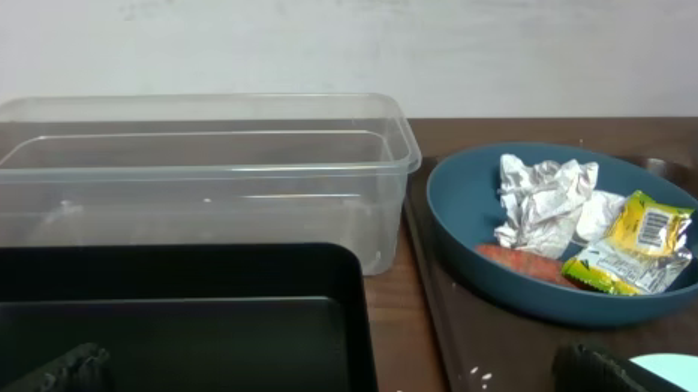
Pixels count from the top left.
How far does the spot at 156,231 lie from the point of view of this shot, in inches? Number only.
13
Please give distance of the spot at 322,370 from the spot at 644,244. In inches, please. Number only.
10
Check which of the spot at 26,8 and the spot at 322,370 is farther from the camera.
spot at 26,8
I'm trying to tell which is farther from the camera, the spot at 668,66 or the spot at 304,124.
spot at 668,66
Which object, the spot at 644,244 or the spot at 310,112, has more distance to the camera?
spot at 310,112
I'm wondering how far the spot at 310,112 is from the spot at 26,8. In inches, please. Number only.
14
